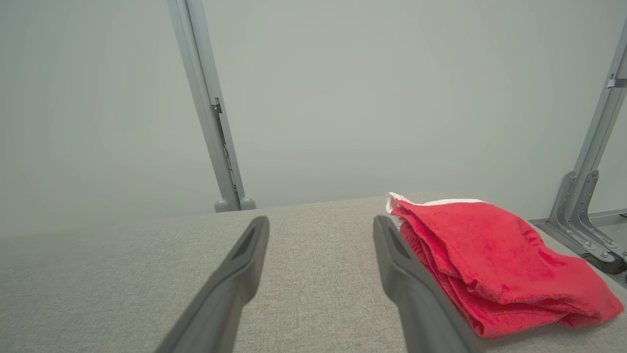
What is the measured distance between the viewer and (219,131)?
2.179 ft

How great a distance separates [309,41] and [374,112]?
21.5cm

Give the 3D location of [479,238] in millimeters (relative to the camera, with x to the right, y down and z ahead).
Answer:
(143, 53, 216)

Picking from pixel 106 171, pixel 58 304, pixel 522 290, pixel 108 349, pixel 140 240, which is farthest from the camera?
pixel 106 171

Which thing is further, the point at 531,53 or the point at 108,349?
the point at 531,53

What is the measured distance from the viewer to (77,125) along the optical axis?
62.1cm

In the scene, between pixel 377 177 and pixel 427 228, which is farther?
pixel 377 177

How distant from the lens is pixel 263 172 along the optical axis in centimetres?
69.4

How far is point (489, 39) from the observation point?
1.927ft

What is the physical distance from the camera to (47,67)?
1.875ft

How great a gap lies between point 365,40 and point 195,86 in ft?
1.28

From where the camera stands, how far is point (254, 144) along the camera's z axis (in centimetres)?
66.4

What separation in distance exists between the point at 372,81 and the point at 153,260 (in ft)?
1.82

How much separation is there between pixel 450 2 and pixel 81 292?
77.0 cm

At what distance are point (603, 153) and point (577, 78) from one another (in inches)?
9.20

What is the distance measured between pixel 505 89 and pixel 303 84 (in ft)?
1.60

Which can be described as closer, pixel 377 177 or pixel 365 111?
pixel 365 111

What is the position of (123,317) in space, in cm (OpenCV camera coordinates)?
(-16.2, 11.9, 20.7)

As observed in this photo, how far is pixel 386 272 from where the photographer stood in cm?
8.4

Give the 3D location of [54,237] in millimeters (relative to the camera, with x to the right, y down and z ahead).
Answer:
(-383, 89, 367)

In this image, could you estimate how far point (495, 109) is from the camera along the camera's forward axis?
25.41 inches

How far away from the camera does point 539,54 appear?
0.60 meters

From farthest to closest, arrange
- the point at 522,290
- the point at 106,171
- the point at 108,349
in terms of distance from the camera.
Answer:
the point at 106,171 → the point at 108,349 → the point at 522,290
